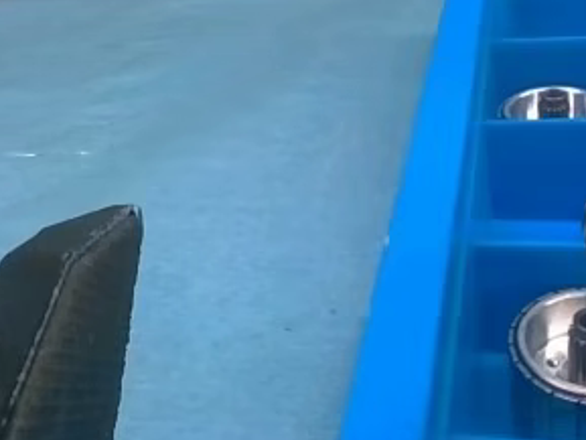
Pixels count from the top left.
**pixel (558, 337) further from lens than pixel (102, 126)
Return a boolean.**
False

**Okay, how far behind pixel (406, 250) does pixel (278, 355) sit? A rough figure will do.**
Approximately 6 centimeters.

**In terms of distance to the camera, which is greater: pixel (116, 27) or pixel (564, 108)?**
Pixel (116, 27).

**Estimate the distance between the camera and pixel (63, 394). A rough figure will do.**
Approximately 7 centimeters.

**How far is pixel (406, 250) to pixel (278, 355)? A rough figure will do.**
Approximately 7 centimeters.

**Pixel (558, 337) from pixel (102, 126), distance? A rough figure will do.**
Approximately 24 centimeters.

